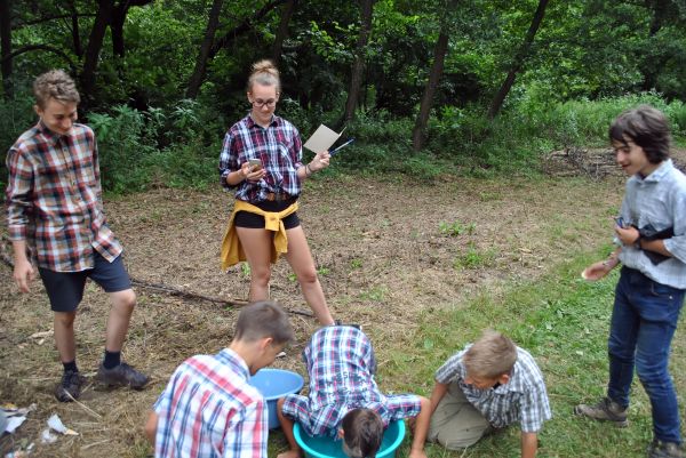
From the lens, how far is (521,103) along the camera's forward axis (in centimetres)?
1467

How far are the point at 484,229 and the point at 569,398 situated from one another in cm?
341

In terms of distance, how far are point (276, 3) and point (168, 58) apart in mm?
3204

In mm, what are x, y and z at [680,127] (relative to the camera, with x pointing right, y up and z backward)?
(10104, 3043, -17125)

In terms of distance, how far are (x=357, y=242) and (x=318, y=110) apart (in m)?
6.28

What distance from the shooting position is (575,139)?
13312 millimetres

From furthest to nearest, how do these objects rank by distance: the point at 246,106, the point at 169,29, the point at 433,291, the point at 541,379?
the point at 169,29
the point at 246,106
the point at 433,291
the point at 541,379

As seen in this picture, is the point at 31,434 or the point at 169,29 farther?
the point at 169,29

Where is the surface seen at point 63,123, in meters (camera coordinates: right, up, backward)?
(-1.28, 0.48, -2.62)

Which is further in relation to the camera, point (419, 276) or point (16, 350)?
point (419, 276)

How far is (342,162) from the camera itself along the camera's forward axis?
10133mm

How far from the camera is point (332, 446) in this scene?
9.07ft

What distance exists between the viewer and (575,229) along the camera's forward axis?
6742 millimetres

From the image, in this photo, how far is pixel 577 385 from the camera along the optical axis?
11.2 ft

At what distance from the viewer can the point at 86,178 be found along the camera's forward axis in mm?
2820

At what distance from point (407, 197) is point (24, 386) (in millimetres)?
6078

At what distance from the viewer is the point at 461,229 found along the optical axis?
20.9 ft

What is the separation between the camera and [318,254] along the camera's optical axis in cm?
562

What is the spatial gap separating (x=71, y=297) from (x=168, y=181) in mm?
5646

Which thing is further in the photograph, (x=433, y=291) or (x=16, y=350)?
(x=433, y=291)

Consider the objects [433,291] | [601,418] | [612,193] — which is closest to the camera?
[601,418]

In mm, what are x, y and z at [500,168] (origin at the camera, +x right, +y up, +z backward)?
(2904, 1119, -10578)

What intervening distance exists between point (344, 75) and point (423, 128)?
2.35 metres
